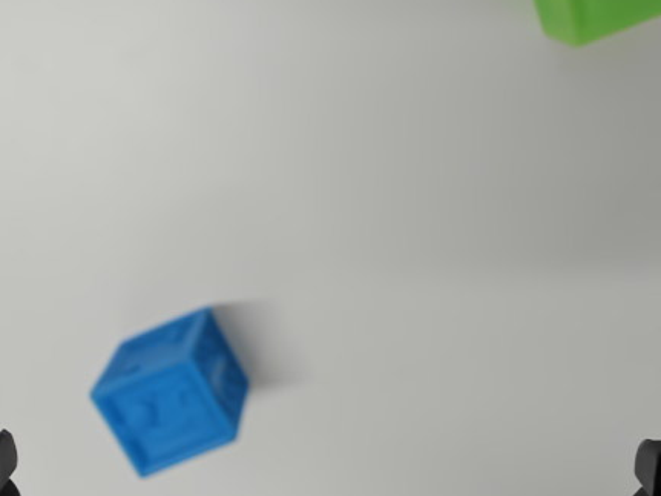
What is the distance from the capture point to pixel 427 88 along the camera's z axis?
37.0cm

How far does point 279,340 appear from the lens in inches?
16.54

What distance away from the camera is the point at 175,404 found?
1.244 feet

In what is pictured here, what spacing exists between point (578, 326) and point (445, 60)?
15.8cm

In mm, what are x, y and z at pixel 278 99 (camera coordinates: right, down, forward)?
(-25, -72, 374)

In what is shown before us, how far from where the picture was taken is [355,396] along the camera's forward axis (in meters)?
0.431

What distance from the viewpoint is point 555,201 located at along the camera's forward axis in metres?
0.387

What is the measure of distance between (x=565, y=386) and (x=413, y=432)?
0.087 metres

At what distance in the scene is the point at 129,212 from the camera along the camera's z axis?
397 millimetres

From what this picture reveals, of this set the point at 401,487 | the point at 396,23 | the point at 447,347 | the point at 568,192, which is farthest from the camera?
the point at 401,487

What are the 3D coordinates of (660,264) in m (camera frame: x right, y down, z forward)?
(0.169, 0.009, 0.397)

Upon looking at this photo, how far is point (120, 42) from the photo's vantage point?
1.206ft

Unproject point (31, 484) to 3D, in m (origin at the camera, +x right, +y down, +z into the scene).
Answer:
(-0.174, 0.137, 0.457)

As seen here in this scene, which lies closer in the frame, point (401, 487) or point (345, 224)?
point (345, 224)

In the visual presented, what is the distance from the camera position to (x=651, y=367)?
41.9 centimetres

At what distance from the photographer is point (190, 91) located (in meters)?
0.374

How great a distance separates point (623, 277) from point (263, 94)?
0.206 m

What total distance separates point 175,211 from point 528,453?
238 mm

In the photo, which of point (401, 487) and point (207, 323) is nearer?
point (207, 323)

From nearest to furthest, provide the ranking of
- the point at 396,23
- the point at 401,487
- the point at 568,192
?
the point at 396,23 < the point at 568,192 < the point at 401,487

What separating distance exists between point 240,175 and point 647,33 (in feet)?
0.668

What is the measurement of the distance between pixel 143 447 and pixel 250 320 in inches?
3.28

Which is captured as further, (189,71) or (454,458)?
(454,458)
